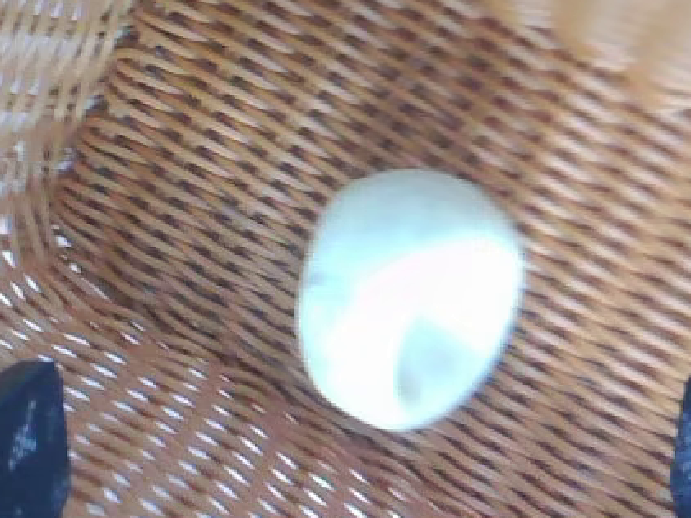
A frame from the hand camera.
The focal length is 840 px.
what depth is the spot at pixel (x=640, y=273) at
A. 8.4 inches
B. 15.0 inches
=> A.
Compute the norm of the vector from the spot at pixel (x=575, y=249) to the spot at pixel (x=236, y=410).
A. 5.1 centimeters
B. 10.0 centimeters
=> B.
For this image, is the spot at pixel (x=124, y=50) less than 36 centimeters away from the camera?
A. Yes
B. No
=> A.
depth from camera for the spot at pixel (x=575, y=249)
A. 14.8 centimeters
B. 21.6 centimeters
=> B.
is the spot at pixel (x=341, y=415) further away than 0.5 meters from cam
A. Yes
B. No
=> B.
